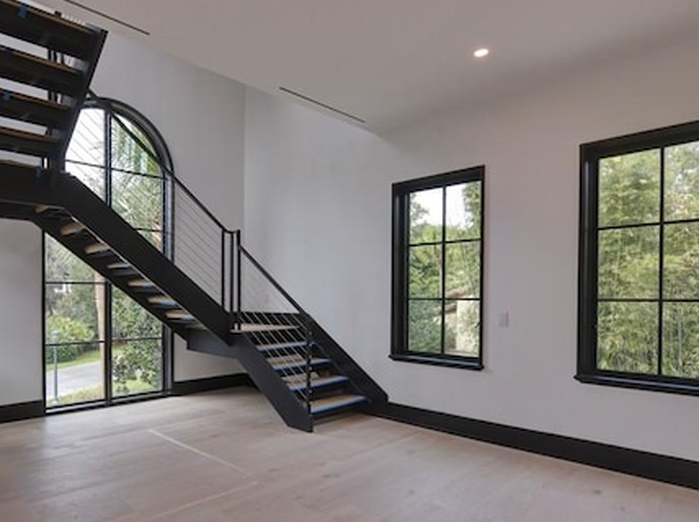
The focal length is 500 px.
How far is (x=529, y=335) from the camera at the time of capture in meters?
4.15

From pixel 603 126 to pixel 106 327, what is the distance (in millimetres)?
5042

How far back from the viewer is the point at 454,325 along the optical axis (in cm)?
465

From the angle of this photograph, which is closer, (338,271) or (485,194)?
(485,194)

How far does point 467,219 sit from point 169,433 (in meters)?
3.31

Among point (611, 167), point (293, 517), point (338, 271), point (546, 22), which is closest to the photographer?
point (293, 517)

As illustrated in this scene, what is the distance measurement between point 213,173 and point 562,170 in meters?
4.23

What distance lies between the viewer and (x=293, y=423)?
14.7 ft

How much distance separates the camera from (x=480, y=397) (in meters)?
4.35

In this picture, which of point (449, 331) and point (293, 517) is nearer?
point (293, 517)

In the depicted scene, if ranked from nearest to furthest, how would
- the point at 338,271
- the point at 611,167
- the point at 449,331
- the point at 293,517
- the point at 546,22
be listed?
1. the point at 293,517
2. the point at 546,22
3. the point at 611,167
4. the point at 449,331
5. the point at 338,271

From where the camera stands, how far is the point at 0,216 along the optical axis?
13.6 ft

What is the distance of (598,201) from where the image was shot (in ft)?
13.0

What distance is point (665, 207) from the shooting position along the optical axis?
373 centimetres

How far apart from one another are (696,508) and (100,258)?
496 centimetres

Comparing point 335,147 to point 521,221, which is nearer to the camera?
point 521,221

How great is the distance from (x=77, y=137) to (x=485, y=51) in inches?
164

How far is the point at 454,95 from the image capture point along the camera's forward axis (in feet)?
14.4

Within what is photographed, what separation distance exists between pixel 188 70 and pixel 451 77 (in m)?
3.73

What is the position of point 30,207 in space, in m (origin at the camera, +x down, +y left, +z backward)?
(-0.45, 2.69, -3.96)

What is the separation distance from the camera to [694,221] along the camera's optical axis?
361 centimetres

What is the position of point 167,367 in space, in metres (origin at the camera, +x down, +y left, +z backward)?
(1.32, 2.25, -5.83)

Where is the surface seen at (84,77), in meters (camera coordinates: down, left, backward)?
(-1.21, 1.76, -3.23)
